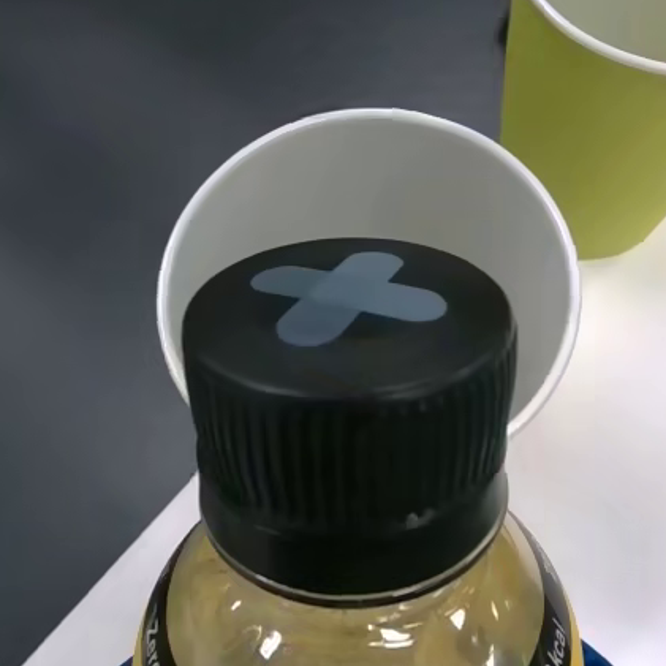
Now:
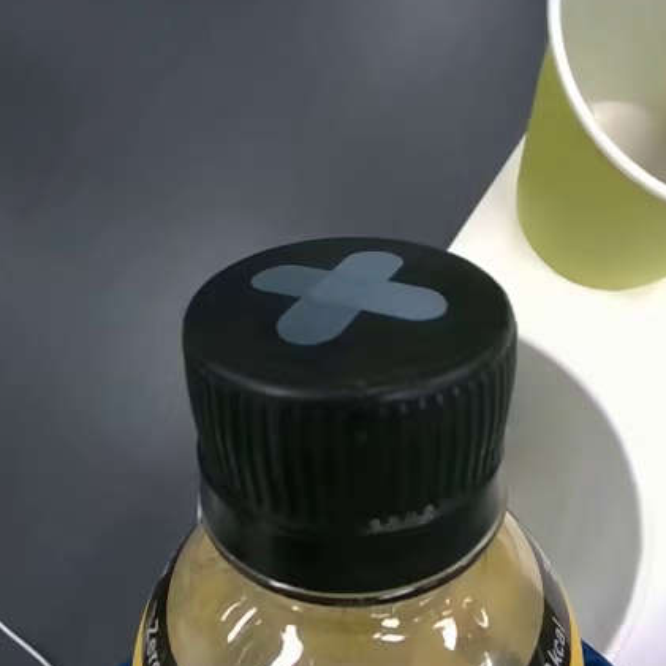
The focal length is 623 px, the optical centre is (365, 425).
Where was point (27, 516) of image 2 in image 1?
[11, 410]
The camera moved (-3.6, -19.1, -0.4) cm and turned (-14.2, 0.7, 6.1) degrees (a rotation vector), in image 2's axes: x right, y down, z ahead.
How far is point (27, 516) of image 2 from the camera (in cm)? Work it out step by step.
Same point in image 1: (11, 410)
Lens distortion: small
With the camera's turn undone = (11, 410) rotated by (14.2, -0.7, -6.1) degrees = (-18, 291)
Disparity in y = 291 - 516 = -225 px
Pixels from centre = 291 - 425 = -134 px
Depth = (focal length * move down - pixels from centre * move ahead) / disparity = (623 * (-19.1) - (-134) * (-0.4)) / (-225) = (-11899.3 - 53.6) / (-225) = -11952.9 / (-225) = 53.1 cm
